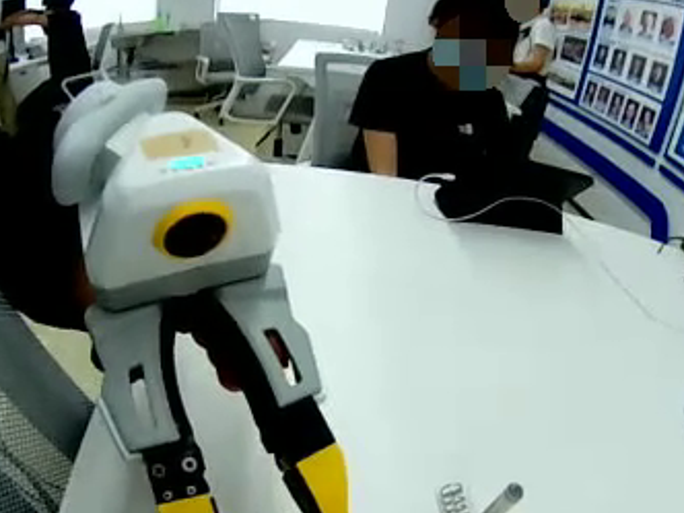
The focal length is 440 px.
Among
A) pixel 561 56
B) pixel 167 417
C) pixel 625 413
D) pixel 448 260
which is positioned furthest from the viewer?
pixel 561 56

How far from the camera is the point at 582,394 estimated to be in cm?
35.6

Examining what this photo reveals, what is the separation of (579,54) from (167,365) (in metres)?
4.074

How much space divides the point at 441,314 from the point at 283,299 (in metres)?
0.269

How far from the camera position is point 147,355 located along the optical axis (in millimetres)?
152

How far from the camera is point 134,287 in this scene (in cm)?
14.9

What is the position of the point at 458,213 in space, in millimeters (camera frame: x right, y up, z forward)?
(171, 67, 625)

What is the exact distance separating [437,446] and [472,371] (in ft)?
0.307

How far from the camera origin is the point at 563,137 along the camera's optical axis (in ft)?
11.203

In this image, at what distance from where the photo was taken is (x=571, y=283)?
0.536 metres

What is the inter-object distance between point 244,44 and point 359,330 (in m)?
2.185

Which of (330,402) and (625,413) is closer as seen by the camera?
(330,402)

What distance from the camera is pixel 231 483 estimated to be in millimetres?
237

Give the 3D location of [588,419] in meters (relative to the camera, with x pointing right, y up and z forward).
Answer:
(0.229, -0.136, 0.331)

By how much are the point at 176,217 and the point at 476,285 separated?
0.411 metres

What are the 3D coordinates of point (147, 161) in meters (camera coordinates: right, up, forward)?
(-0.061, 0.033, 0.128)

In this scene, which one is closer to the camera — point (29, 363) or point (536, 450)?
point (29, 363)

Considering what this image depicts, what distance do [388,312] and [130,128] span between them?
31.4cm

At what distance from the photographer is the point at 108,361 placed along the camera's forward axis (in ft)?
0.477

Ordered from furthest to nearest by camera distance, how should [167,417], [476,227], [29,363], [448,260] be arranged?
1. [476,227]
2. [448,260]
3. [29,363]
4. [167,417]

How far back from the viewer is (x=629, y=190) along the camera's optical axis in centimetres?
256.3

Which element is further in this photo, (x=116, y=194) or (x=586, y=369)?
(x=586, y=369)

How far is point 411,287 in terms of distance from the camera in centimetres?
45.5
